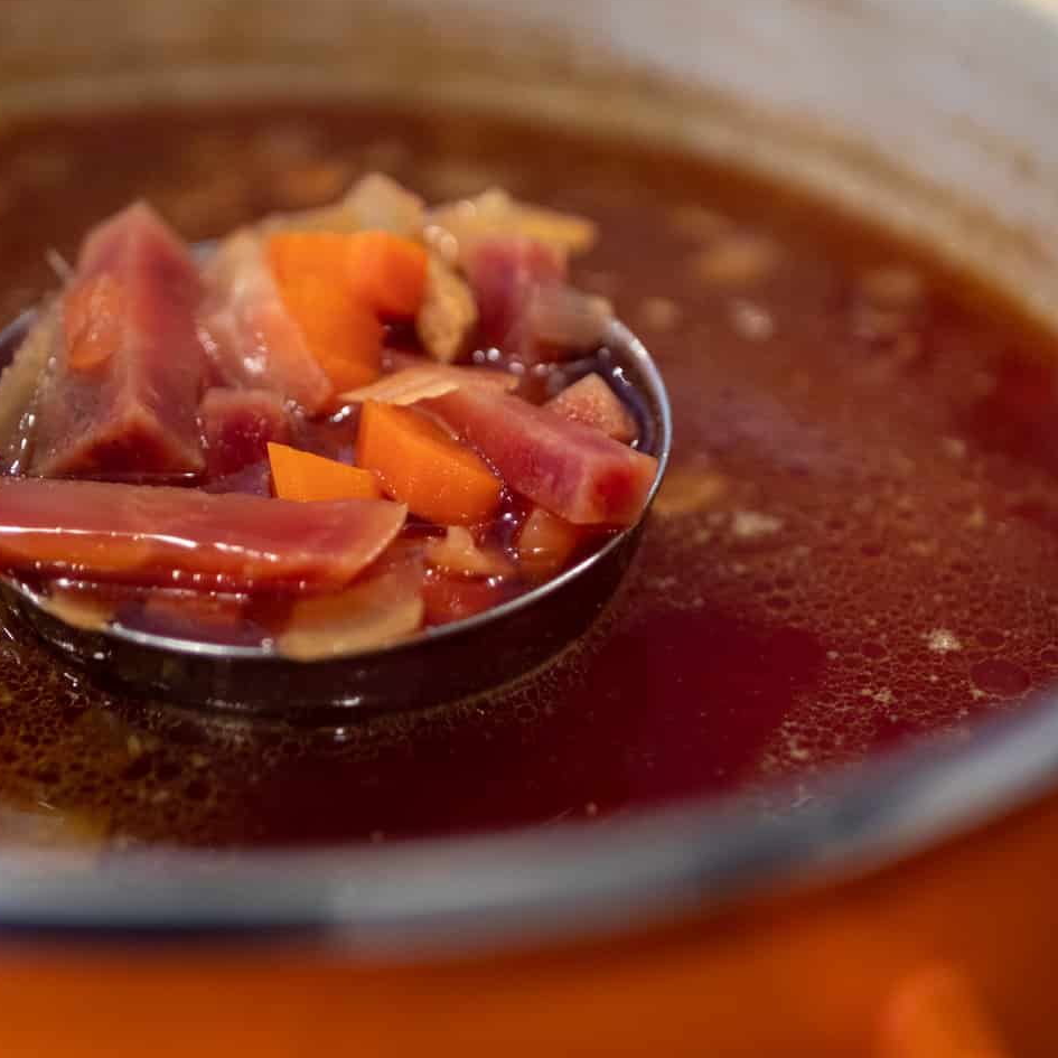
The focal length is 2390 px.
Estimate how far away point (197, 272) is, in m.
0.32
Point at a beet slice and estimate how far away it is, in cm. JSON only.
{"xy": [143, 532], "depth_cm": 27.2}
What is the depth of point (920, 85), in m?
0.37
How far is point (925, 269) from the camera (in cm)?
36.8
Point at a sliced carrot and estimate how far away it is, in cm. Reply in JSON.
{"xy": [359, 264], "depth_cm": 30.8}
